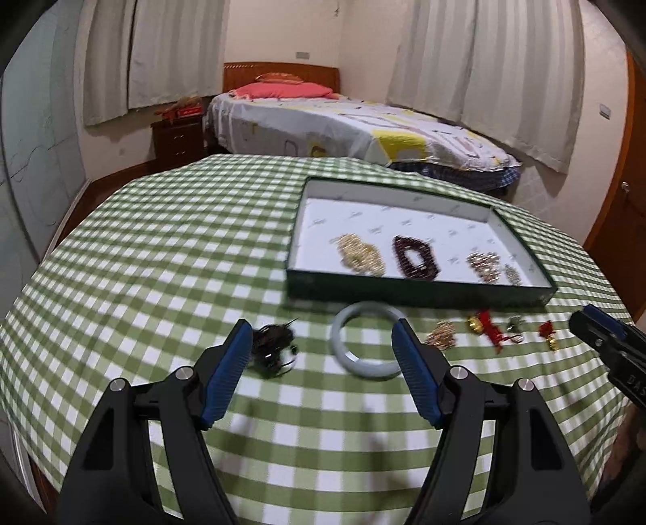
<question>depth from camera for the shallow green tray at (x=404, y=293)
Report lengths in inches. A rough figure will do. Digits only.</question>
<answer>8</answer>
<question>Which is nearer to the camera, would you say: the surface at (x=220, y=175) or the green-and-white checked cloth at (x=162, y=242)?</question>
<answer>green-and-white checked cloth at (x=162, y=242)</answer>
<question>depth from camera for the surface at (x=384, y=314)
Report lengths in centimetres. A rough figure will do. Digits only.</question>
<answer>21</answer>
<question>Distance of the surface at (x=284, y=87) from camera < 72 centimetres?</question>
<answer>No</answer>
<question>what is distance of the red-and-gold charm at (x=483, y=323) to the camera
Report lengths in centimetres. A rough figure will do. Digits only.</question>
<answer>20</answer>
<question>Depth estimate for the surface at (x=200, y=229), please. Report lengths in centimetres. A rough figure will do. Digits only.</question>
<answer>29</answer>
